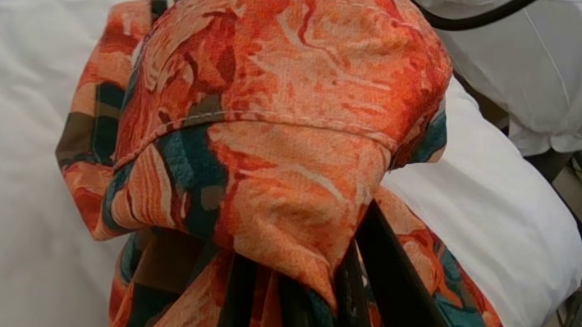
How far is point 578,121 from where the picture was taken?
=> 103.7 cm
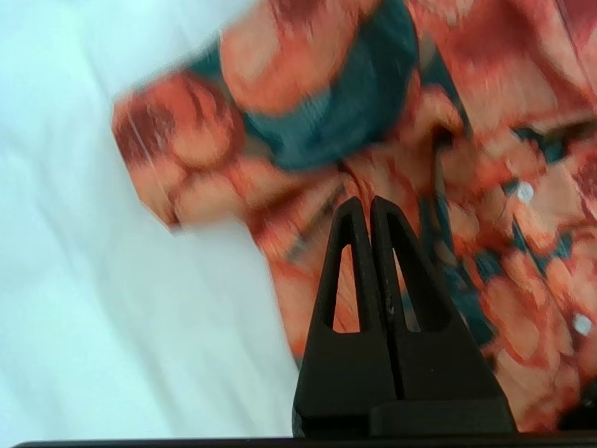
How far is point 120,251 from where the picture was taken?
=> 26.3 cm
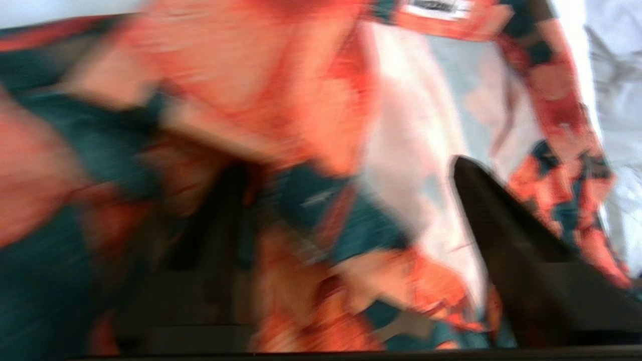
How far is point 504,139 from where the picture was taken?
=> 27.2 cm
